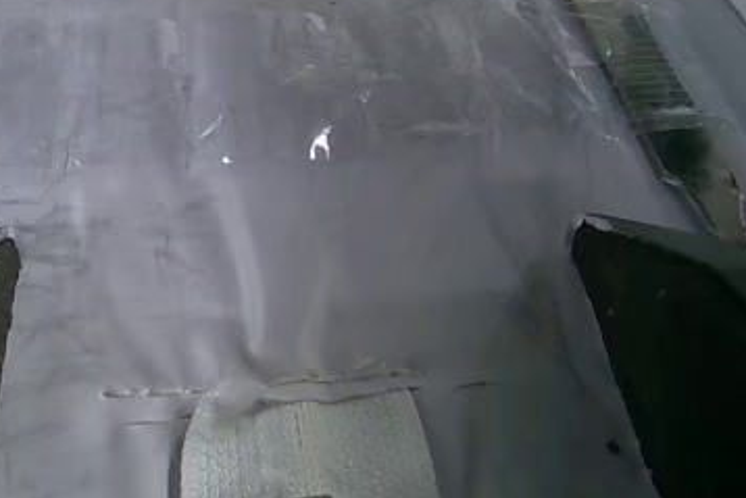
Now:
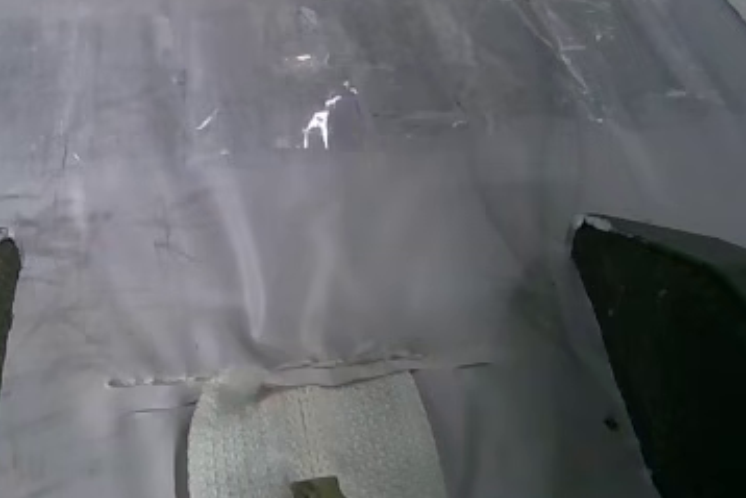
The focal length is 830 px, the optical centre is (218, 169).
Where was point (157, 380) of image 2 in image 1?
[152, 392]
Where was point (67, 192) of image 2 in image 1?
[67, 198]
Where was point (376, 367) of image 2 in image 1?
[374, 384]
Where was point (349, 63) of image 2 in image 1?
[355, 72]
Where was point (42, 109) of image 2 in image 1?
[45, 113]
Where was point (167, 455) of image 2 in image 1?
[161, 469]
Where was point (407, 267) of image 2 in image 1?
[409, 282]
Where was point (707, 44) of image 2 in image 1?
[720, 60]
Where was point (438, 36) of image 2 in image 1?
[446, 46]
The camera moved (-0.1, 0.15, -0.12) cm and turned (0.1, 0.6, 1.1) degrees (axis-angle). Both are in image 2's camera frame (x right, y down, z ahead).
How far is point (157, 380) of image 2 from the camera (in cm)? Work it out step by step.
Match in image 1: (152, 392)
Lens distortion: small
Corrected for the turn = (152, 392) rotated by (-0.1, -0.6, -1.1) degrees = (148, 395)
Shift in y = 395 - 380 = 15 px
Pixels from centre = 395 - 169 = 226 px
Depth = (focal length * move down - pixels from centre * move ahead) / shift = (830 * 0.15 - 226 * (-0.12)) / 15 = (124.5 - (-27.12)) / 15 = 151.62 / 15 = 10.1 cm
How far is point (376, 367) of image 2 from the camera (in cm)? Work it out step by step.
Match in image 1: (374, 384)
Lens distortion: small
Corrected for the turn = (374, 384) rotated by (-0.1, -0.6, -1.1) degrees = (369, 382)
Shift in y = 382 - 367 = 15 px
Pixels from centre = 382 - 169 = 213 px
Depth = (focal length * move down - pixels from centre * move ahead) / shift = (830 * 0.15 - 213 * (-0.12)) / 15 = (124.5 - (-25.56)) / 15 = 150.06 / 15 = 10.0 cm
